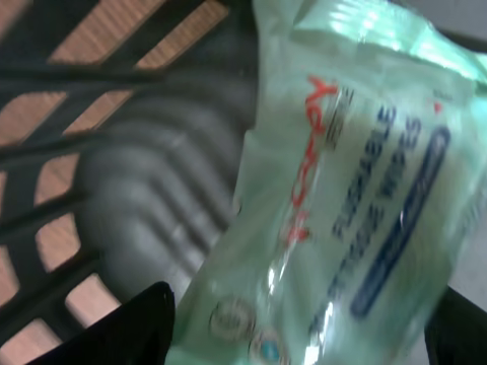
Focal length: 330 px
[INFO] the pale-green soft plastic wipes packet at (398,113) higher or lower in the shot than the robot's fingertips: higher
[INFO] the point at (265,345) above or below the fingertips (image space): below
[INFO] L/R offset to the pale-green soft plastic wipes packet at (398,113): 2.5 centimeters right
